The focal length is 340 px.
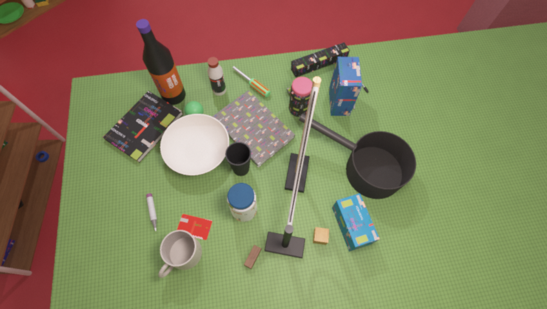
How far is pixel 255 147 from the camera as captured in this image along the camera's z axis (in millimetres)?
1002

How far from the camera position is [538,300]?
2.823 ft

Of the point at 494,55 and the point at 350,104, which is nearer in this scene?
the point at 350,104

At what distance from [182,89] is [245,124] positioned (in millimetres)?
227

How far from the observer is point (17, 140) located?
5.090 ft

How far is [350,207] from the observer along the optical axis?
87.7cm

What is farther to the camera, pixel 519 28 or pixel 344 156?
pixel 519 28

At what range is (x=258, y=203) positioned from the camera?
953mm

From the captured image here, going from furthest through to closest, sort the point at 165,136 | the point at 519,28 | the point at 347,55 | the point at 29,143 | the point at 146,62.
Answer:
the point at 29,143 > the point at 519,28 > the point at 347,55 > the point at 165,136 > the point at 146,62

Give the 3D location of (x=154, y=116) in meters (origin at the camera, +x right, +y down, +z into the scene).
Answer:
(-0.363, -0.115, 1.042)

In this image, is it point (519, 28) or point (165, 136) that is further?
point (519, 28)

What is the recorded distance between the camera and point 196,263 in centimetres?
87.8

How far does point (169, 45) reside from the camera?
2.029 metres

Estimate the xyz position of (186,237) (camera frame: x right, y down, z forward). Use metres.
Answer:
(-0.230, 0.222, 0.908)

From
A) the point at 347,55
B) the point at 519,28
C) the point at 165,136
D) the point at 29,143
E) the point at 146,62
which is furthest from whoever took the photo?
the point at 29,143

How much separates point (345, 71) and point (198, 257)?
631 millimetres

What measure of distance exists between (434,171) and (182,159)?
737mm

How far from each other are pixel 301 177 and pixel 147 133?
1.561 ft

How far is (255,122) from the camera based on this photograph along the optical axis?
3.402ft

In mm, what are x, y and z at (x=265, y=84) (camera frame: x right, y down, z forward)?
(-26, -231, 1120)

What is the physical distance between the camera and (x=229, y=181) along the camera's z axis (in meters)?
0.979

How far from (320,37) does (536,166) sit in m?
1.385

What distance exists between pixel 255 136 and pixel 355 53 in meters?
0.473
